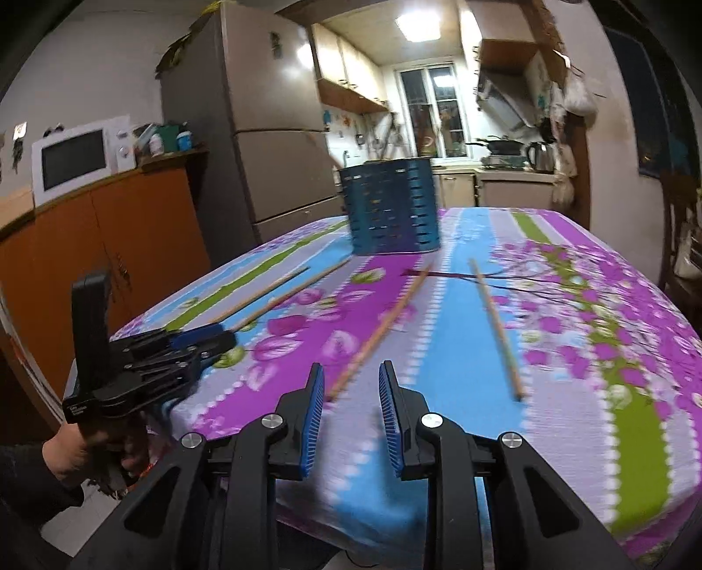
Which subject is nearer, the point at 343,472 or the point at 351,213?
the point at 343,472

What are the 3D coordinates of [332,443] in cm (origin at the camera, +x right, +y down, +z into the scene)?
(-0.9, 7.7, 13.0)

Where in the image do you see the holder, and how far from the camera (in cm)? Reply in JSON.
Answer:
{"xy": [390, 211], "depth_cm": 37.3}

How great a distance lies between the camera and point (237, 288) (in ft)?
1.303

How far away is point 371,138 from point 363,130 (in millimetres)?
165

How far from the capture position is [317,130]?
1.112 metres

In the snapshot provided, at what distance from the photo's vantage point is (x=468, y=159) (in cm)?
280.0

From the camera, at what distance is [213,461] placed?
0.065 m

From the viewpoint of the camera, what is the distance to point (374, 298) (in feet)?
0.911

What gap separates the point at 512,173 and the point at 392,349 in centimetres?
152.5

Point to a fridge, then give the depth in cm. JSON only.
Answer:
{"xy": [272, 132], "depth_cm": 87.5}

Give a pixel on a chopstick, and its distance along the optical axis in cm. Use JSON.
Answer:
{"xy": [377, 333], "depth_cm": 22.0}

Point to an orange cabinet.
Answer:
[109,241]

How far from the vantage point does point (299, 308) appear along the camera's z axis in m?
0.291

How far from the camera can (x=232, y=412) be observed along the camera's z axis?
16.0 centimetres

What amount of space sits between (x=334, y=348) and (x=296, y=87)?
1242mm

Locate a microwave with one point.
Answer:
(74, 162)

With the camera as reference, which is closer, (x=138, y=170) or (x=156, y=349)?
(x=156, y=349)

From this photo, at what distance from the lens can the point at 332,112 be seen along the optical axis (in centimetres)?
234.9

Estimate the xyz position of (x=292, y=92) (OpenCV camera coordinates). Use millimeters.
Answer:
(-249, -911, 919)

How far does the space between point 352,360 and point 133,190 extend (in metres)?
0.965
